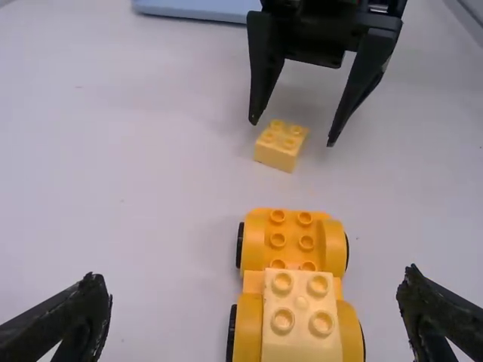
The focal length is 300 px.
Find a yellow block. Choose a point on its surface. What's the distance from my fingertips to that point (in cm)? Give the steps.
Where the fingertips would meet: pixel (249, 290), depth ≈ 9.5 cm
Yellow block: pixel (279, 143), depth ≈ 22.4 cm
Forward = object depth − fingertip depth = 22.4 − 9.5 = 12.9 cm
Right of the fingertips ≈ 2.3 cm
Down from the fingertips ≈ -6.5 cm
Straight-line distance = √(forward² + right² + down²) = √(12.9² + 2.3² + (-6.5)²) = 14.6 cm
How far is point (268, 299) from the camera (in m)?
0.128
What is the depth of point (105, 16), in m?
0.405
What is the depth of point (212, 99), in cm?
28.9
